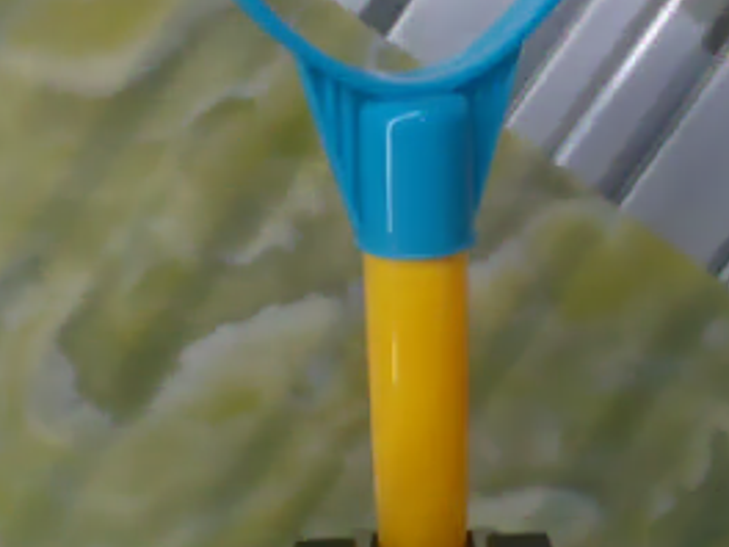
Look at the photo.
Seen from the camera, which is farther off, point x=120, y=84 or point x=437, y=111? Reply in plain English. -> Of point x=120, y=84 and point x=437, y=111, the camera is farther from point x=120, y=84.
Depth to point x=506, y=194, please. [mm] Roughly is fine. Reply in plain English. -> Relative to the camera, point x=506, y=194 sits at a depth of 335 mm.
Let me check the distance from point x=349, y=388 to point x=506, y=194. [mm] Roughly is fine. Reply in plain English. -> distance from point x=349, y=388 to point x=506, y=194 is roughly 68 mm
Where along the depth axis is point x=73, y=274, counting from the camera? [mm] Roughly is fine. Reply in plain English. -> The distance between the lens and point x=73, y=274 is 332 mm.
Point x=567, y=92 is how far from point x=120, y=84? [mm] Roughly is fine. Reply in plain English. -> The direct distance between point x=120, y=84 and point x=567, y=92 works out to 117 mm.
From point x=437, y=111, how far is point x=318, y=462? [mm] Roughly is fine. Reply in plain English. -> Point x=437, y=111 and point x=318, y=462 sit about 227 mm from each other.
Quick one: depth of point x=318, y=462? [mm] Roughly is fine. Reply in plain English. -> In this image, the depth of point x=318, y=462 is roughly 348 mm.
